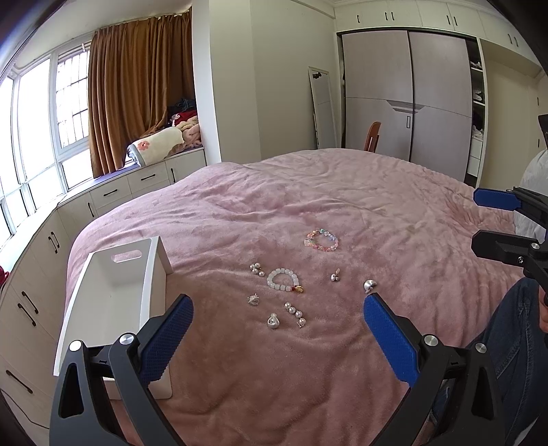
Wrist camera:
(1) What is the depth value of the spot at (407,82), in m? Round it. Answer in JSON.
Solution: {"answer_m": 1.48}
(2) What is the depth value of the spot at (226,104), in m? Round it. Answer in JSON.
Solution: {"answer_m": 1.33}
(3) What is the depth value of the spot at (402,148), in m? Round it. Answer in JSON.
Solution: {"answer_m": 1.94}
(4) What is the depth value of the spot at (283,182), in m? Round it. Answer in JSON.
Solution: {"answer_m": 0.68}
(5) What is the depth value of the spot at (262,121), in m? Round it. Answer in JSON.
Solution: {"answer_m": 1.70}
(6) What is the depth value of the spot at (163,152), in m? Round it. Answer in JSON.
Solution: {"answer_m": 1.44}
